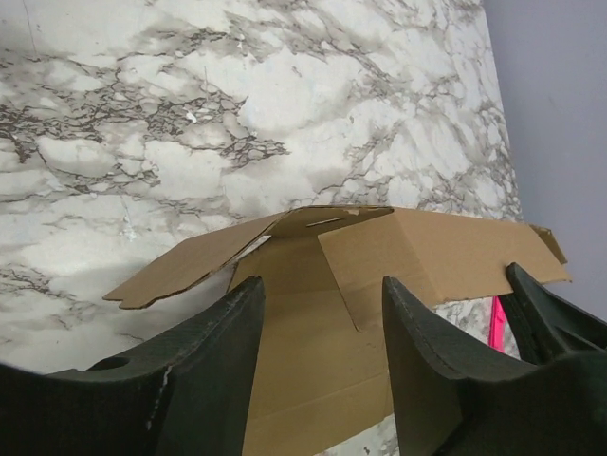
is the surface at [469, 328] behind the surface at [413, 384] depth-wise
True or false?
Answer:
True.
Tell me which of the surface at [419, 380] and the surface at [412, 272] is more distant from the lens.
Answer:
The surface at [412, 272].
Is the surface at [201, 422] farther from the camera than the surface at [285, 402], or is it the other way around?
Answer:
The surface at [285, 402].
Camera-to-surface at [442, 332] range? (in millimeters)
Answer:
About 90 mm.
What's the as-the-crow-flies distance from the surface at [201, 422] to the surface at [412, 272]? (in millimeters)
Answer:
About 108 mm.
